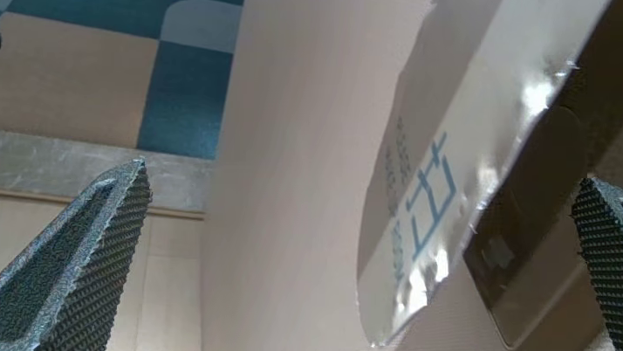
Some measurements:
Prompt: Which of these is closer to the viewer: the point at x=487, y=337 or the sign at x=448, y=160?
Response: The sign at x=448, y=160

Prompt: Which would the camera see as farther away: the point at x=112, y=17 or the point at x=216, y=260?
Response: The point at x=112, y=17

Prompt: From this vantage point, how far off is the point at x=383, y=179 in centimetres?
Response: Approximately 19.0 cm

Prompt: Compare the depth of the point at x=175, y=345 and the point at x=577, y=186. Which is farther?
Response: The point at x=175, y=345

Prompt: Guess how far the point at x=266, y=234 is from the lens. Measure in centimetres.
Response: Approximately 62.2 cm

